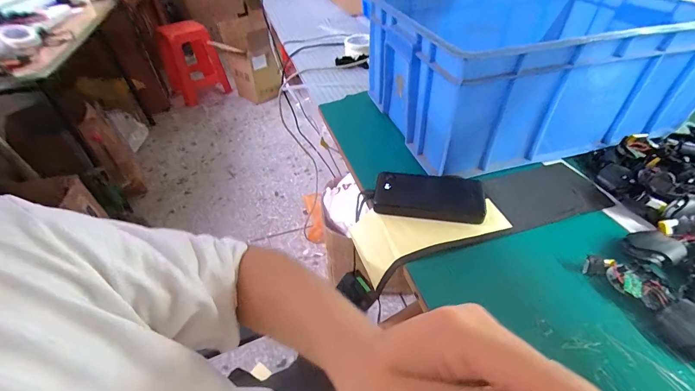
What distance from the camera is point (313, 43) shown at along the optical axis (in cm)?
109.5

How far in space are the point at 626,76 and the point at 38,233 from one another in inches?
27.53

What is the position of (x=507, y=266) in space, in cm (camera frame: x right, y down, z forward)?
(19.8, 8.9, 40.0)

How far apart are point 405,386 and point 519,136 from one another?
463mm

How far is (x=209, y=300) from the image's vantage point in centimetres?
26.4

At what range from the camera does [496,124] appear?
0.466 metres

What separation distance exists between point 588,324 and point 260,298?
0.343 meters

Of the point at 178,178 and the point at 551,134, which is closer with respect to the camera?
the point at 551,134

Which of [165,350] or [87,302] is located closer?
[87,302]

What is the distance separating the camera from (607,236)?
416 mm

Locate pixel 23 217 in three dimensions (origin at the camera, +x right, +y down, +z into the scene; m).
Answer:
(-0.203, 0.014, 0.202)

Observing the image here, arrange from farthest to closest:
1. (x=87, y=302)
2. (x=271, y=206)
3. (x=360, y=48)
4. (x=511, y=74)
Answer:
1. (x=271, y=206)
2. (x=360, y=48)
3. (x=511, y=74)
4. (x=87, y=302)

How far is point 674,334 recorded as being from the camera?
318mm

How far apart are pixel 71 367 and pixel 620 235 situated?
559 millimetres

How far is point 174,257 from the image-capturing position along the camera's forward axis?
0.269 meters

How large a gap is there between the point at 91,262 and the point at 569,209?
1.780 feet

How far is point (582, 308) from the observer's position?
1.166ft

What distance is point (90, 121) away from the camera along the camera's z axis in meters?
1.753

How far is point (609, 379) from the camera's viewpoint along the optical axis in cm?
30.4

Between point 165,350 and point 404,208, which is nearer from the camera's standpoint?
point 165,350

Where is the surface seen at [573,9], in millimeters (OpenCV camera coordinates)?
(526, -433, 751)

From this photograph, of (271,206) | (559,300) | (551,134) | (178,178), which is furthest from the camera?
(178,178)

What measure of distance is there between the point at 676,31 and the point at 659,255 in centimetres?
31.3
